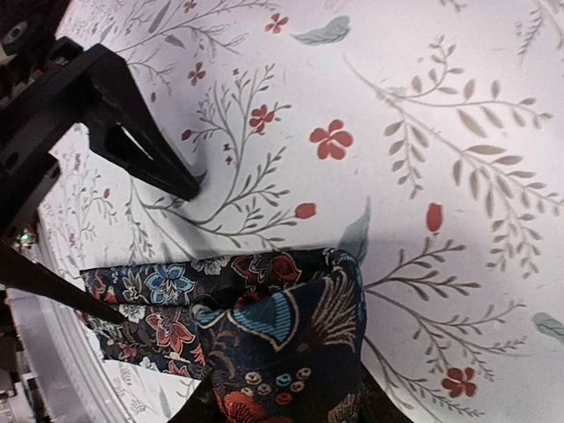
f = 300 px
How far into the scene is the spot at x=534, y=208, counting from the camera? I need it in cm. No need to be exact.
It's roughly 7 cm from the lens.
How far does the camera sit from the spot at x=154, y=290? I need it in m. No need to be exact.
The camera is 0.16 m from the spot at x=154, y=290.
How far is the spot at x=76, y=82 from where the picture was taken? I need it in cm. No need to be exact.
Roughly 10 cm from the viewpoint.
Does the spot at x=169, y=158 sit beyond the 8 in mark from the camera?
No.
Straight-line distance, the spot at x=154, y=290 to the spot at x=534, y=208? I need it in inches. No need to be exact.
About 7 in, straight-line.
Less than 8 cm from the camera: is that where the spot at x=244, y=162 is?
No.
